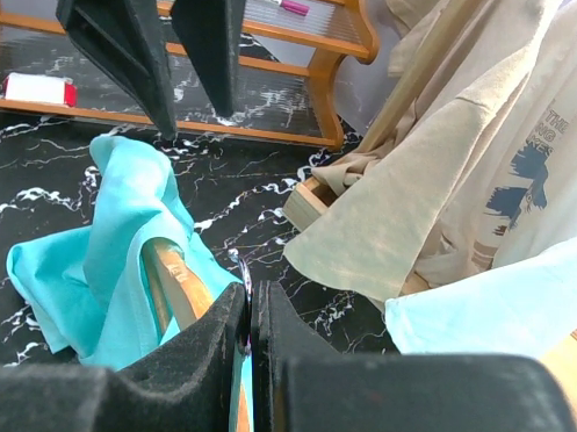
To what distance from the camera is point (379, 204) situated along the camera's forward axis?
1.125 feet

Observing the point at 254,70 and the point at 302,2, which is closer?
the point at 302,2

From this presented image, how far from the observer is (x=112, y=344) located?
0.299 m

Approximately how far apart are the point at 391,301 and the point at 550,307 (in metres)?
0.120

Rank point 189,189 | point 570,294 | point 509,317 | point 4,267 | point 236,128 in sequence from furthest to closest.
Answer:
point 236,128 → point 189,189 → point 4,267 → point 509,317 → point 570,294

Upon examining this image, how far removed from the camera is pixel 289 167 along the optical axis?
0.677 metres

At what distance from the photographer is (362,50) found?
0.632m

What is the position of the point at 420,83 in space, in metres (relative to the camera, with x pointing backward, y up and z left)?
(-0.523, 0.149, -0.148)

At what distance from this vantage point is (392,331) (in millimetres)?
369

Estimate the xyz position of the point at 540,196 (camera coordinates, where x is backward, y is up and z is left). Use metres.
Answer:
(-0.412, 0.017, -0.225)

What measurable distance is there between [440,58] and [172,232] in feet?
1.224

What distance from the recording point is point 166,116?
24.9 cm

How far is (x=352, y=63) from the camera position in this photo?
0.745 meters

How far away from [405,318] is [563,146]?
0.219 m

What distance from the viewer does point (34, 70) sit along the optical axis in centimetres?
60.9

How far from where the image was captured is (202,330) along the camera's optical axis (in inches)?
3.81

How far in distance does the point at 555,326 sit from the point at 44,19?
71.5cm

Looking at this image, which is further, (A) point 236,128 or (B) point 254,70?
(B) point 254,70

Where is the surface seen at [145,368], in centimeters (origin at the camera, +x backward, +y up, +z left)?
(-7.5, -2.6, 2.4)

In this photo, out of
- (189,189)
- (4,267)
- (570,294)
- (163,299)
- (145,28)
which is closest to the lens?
(145,28)

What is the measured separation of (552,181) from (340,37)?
36.5 cm

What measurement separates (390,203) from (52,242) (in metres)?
0.307

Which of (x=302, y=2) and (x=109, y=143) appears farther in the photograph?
(x=302, y=2)
